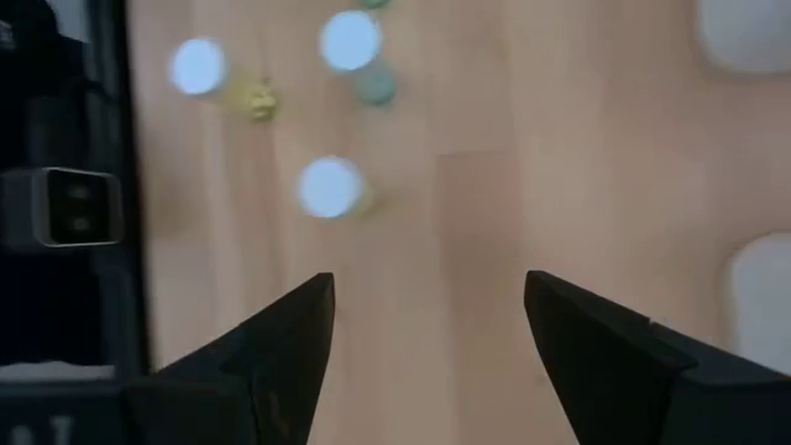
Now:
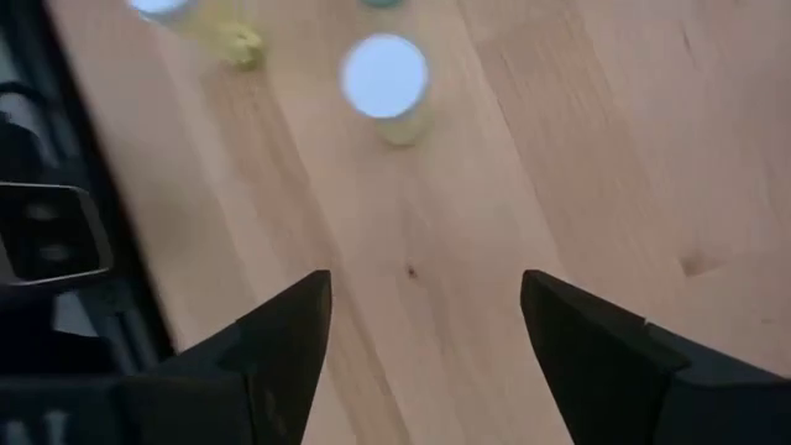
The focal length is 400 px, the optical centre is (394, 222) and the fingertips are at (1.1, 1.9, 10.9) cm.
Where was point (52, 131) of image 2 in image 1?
[105, 122]
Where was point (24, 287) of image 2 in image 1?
[53, 248]
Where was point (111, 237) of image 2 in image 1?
[125, 215]
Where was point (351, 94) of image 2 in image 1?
[304, 193]
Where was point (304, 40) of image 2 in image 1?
[307, 110]
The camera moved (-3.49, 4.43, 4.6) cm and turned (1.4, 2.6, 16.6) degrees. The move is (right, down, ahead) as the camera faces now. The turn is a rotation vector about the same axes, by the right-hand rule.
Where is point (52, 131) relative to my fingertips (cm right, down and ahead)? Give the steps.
Same point in image 1: (105, 122)
Lens distortion: small
Without the rotation = (105, 122) rotated by (-1.4, -2.6, -16.6) degrees = (62, 221)
Parallax in y = 221 − 131 = 90 px
Pixels from centre = 221 − 222 = -1 px
Depth = (focal length × move down − pixels from centre × move ahead) / parallax = (400 × 4.43 − (-1) × 4.6) / 90 = (1772 − (-4.6)) / 90 = 1776.6 / 90 = 19.7 cm
Right of the camera ≈ -17.1 cm
Down from the camera ≈ -4.5 cm
Offset = (right, down, depth) − fingertips = (-17.1, -4.5, 19.7) − (1.1, 1.9, 10.9) = (-18.2, -6.4, 8.8) cm
Is that point where the fingertips would close? no
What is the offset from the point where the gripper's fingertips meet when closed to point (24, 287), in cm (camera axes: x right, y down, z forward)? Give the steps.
Same point in image 1: (53, 248)
Lens distortion: small
Without the rotation = (53, 248) rotated by (-1.4, -2.6, -16.6) degrees = (43, 362)
Parallax in y = 362 − 287 = 75 px
Pixels from centre = 362 − 222 = 140 px
Depth = (focal length × move down − pixels from centre × move ahead) / parallax = (400 × 4.43 − 140 × 4.6) / 75 = (1772 − 644) / 75 = 1128 / 75 = 15.0 cm
Right of the camera ≈ -14.1 cm
Down from the camera ≈ 2.5 cm
Offset = (right, down, depth) − fingertips = (-14.1, 2.5, 15.0) − (1.1, 1.9, 10.9) = (-15.2, 0.6, 4.1) cm
Is that point where the fingertips would close? no
